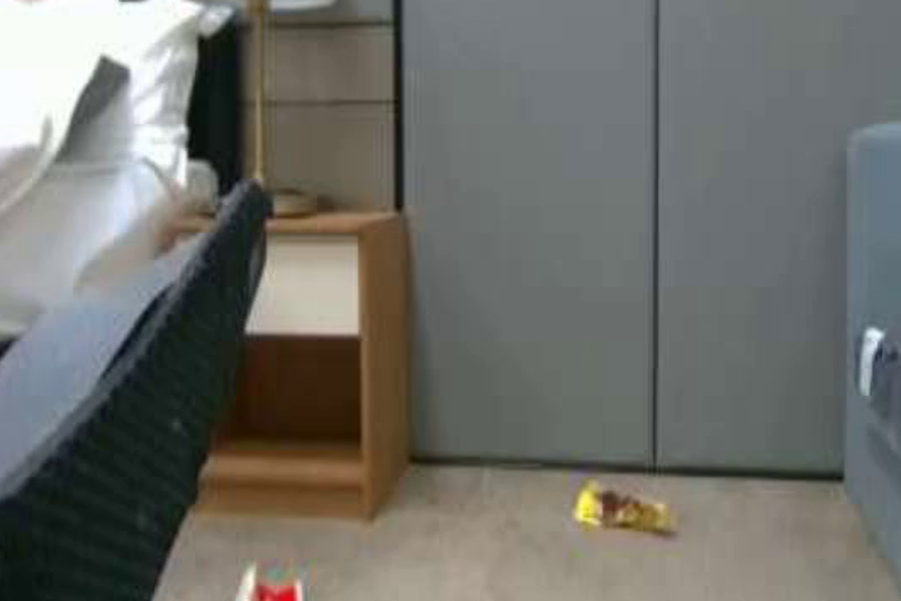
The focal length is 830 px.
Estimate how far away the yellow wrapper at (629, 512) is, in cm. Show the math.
Actual size ≈ 18.2 cm
Edges: (578, 499), (673, 523)
Size in the image = √((673 - 578)² + (523 - 499)²) = 98 px
Distance from the camera = focal length · actual size / size in the image = 830 · 18.2 / 98 = 154.1 cm
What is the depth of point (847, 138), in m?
1.623
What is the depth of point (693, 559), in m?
1.343
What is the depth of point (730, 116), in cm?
164.5
